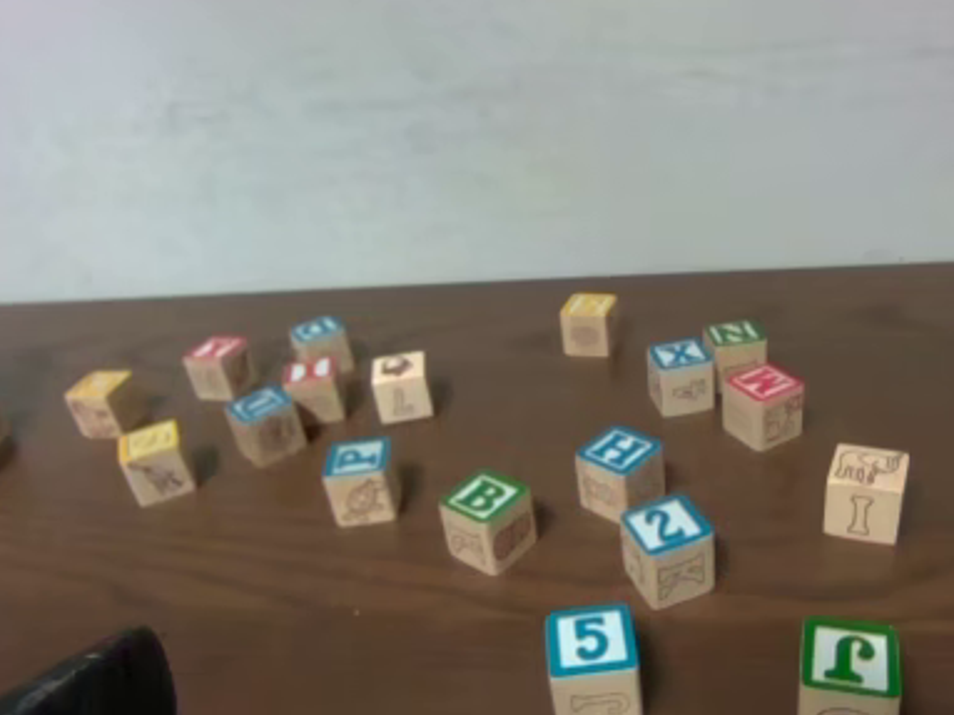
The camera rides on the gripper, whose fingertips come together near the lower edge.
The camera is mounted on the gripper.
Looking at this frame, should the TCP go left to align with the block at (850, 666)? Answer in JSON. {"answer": false}
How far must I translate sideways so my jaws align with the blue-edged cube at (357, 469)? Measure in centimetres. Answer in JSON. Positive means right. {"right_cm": -10}
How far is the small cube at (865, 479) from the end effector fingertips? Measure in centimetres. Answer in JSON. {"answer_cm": 27}
